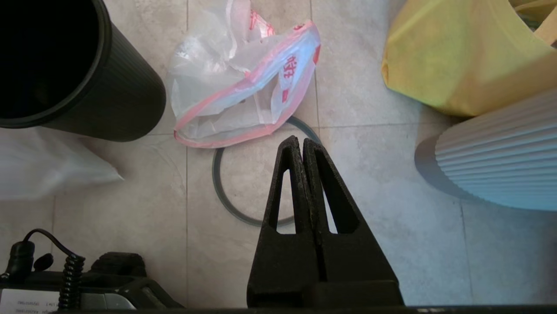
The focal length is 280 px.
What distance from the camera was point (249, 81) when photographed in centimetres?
44.6

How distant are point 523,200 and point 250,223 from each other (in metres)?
0.494

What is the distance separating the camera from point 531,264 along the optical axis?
601 millimetres

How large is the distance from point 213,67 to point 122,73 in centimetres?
18.3

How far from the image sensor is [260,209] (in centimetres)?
62.4

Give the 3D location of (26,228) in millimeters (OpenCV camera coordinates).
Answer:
(-583, 160, 623)

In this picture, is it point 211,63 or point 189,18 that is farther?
point 189,18

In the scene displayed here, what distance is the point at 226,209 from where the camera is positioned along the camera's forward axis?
2.051 feet

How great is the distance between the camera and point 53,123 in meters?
0.401

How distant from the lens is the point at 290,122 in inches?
25.31

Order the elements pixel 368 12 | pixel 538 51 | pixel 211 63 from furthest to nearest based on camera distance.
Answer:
pixel 368 12 → pixel 211 63 → pixel 538 51

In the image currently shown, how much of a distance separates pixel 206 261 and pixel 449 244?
0.542 m

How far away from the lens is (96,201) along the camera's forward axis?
24.84 inches

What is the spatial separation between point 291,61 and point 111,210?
521mm

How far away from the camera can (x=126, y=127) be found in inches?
22.06

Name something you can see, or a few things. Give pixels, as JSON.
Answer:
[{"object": "hoop", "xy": [222, 192]}]

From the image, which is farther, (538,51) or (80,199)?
(80,199)

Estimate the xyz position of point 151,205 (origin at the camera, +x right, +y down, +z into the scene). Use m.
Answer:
(-0.295, 0.107, 0.629)
